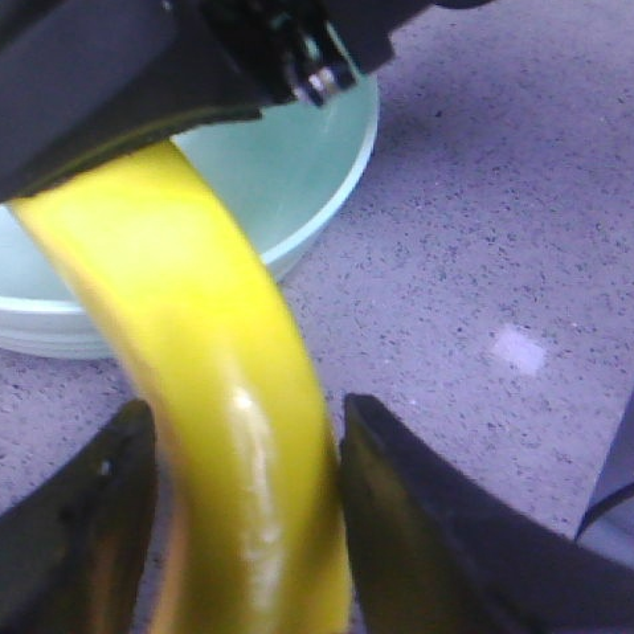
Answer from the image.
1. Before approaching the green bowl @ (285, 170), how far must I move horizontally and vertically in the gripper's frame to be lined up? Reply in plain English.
Aligning the claw with the green bowl @ (285, 170) in the end effector's frame takes 20 mm to the right and 22 mm up.
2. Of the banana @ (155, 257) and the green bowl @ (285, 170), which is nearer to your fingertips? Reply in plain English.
The hand is nearer to either the banana @ (155, 257) or the green bowl @ (285, 170), and that one is the banana.
